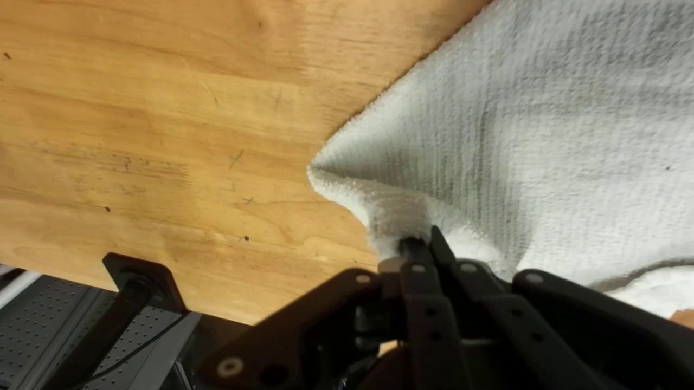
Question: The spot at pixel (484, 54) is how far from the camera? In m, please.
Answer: about 0.191m

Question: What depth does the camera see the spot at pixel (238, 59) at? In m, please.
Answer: about 0.236m

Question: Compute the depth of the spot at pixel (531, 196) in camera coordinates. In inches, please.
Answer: about 9.1in

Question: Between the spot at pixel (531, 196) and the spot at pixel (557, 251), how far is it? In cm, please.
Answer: about 4.5cm

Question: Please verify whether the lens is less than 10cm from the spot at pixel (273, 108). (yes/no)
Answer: no

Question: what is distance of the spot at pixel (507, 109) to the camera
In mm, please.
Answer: about 204mm

